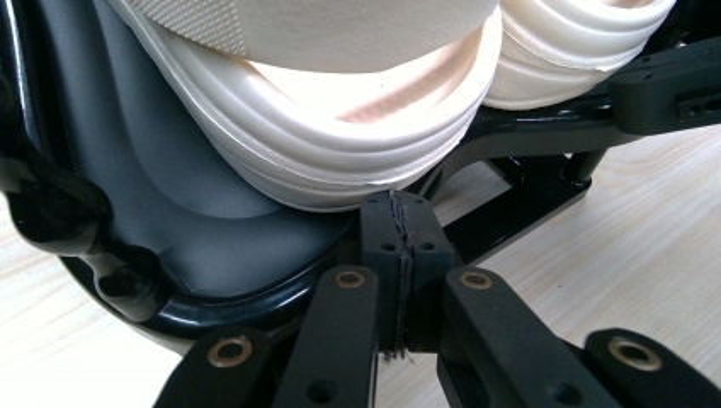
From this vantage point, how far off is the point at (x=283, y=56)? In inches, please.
3.4
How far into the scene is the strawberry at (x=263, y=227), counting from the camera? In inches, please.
no strawberry in view
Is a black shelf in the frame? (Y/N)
Y
